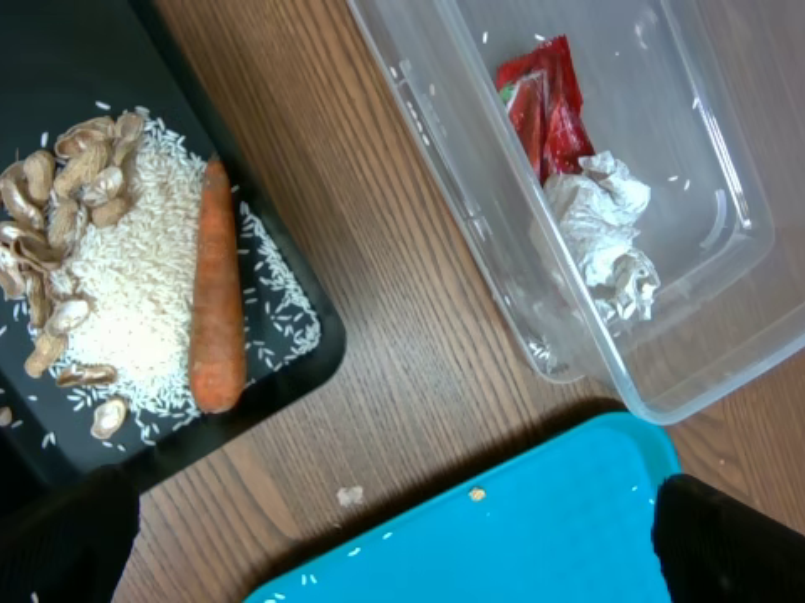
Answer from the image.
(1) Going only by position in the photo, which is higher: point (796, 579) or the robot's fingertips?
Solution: In the photo, the robot's fingertips appear higher than point (796, 579).
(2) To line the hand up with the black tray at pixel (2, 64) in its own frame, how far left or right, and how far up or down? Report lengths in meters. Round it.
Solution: The sideways and vertical offset from the gripper's axis to the black tray at pixel (2, 64) is 0.19 meters to the left and 0.06 meters up.
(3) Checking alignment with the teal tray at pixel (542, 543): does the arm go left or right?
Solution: It's right for the teal tray at pixel (542, 543).
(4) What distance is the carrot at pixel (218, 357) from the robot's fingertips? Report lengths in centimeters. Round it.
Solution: About 19 centimeters from the carrot at pixel (218, 357).
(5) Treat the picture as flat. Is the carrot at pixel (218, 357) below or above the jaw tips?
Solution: In the picture, the carrot at pixel (218, 357) is above the jaw tips.
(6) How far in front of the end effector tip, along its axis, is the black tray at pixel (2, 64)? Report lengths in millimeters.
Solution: 206 millimeters.
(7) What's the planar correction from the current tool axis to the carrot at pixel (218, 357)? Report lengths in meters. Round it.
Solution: To line the gripper up with the carrot at pixel (218, 357) in its own frame, it should move 0.09 meters to the left and 0.07 meters down.
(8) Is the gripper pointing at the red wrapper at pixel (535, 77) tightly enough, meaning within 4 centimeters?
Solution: no
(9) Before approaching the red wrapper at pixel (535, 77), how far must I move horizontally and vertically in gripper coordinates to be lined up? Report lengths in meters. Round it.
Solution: It's 0.07 meters to the right and 0.05 meters up.
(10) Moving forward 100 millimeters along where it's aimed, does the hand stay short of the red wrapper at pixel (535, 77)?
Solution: yes
